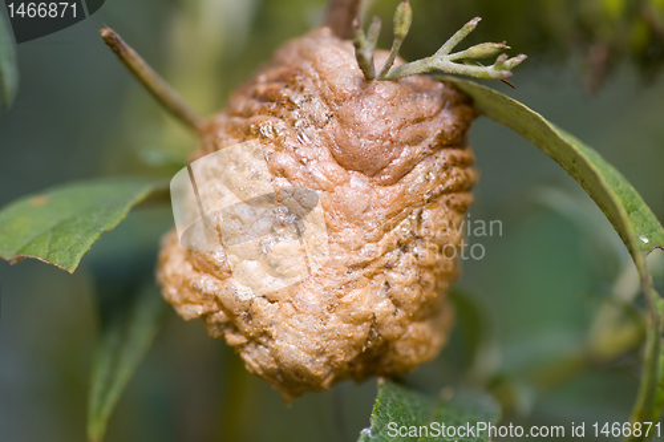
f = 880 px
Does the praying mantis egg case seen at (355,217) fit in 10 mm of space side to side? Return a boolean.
False
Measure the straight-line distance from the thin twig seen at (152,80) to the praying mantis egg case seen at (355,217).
25 mm.
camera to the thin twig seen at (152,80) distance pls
81 mm.
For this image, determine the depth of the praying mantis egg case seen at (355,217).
70 mm.
